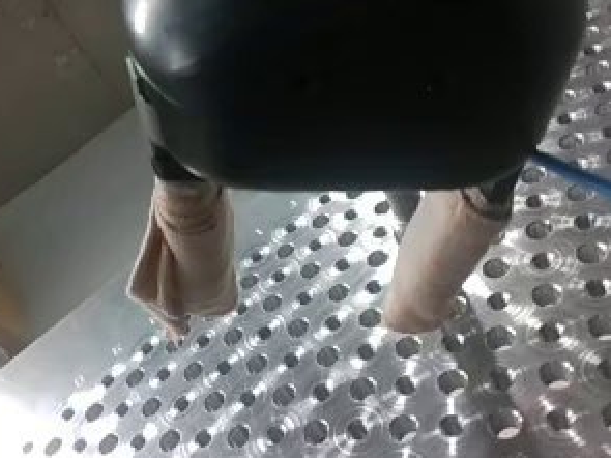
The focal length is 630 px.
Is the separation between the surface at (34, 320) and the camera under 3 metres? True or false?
True.
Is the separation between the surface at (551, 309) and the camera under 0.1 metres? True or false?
False.
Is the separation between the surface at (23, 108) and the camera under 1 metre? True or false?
False.
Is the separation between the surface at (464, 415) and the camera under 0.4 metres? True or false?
True.
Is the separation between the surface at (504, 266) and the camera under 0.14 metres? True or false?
False.
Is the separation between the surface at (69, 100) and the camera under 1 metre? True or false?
False.
